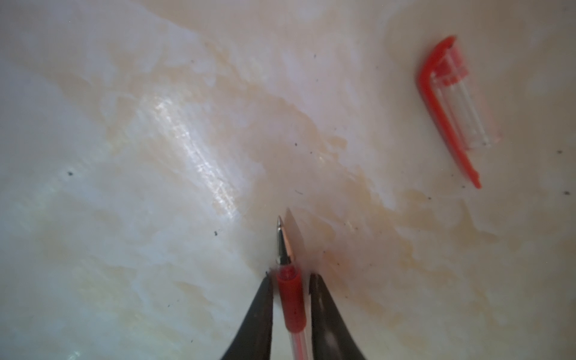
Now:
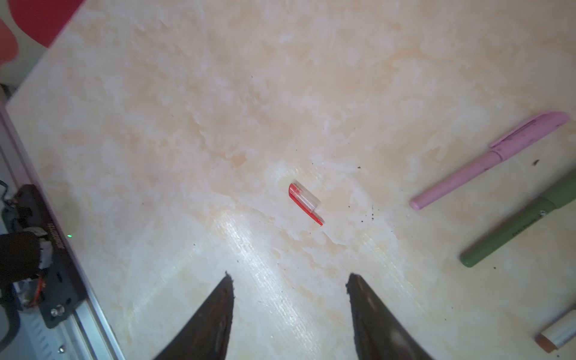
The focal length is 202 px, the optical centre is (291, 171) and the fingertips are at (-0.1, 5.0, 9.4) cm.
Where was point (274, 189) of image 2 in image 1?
[370, 45]
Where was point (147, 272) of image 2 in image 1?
out of view
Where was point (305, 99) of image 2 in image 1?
out of view
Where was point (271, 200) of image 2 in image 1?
[348, 85]
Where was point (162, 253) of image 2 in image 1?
out of view
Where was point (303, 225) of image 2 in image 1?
[421, 178]
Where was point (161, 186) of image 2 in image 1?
out of view
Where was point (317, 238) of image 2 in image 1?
[441, 212]
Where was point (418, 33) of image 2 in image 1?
out of view
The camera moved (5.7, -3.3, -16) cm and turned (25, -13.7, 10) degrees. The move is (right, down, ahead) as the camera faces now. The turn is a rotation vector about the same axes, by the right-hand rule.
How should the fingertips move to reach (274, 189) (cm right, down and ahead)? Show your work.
In image 1: (370, 45)
Lens distortion: small
Corrected for the turn = (370, 45) rotated by (-25, 13.7, -10) degrees = (397, 125)
Shift in x = 397 - 274 = 123 px
Pixels from centre = 397 - 291 = 106 px
Depth = (focal length * move right - pixels from centre * move ahead) / shift = (202 * 5.7 - 106 * (-16)) / 123 = (1151.4 - (-1696)) / 123 = 2847.4 / 123 = 23.1 cm
Right of the camera: about -1.9 cm
Down from the camera: about 1.9 cm
Offset = (right, down, depth) - fingertips = (-1.9, 1.9, 23.1) - (-0.1, 5.0, 9.4) = (-1.8, -3.1, 13.7) cm
Between the fingers? no
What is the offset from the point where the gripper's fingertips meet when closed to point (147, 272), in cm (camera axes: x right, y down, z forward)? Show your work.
In image 1: out of view, so can't triangulate
Estimated depth: about 26.1 cm
Right of the camera: about -18.7 cm
Down from the camera: about 12.3 cm
Offset = (right, down, depth) - fingertips = (-18.7, 12.3, 26.1) - (-0.1, 5.0, 9.4) = (-18.6, 7.3, 16.7) cm
Between the fingers? no
